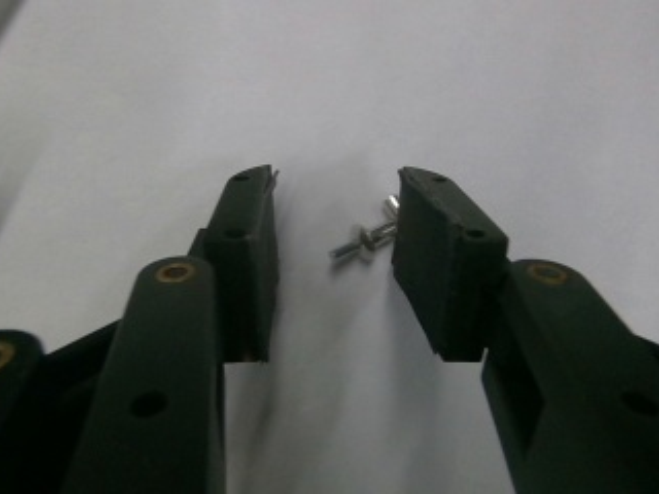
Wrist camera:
**Where along the depth axis is point (590, 122), counting from the camera (inches)?**
5.1 inches

**Distance from the small silver screw at (367, 239) to point (143, 36) (inches)?**
3.1 inches

**Distance from camera to the small silver screw at (367, 239): does it exceed 5.6 inches?**
no

**what's the real distance point (373, 369) to point (110, 163)
Use inches.**
3.3 inches

**How far away from the viewer does point (571, 155) sit (inches)?**
5.0 inches

**How far is point (344, 270) from me, looking through this camera (inches)?**
4.5 inches

**Report the depth value at point (143, 36). Use inches.**
4.5 inches

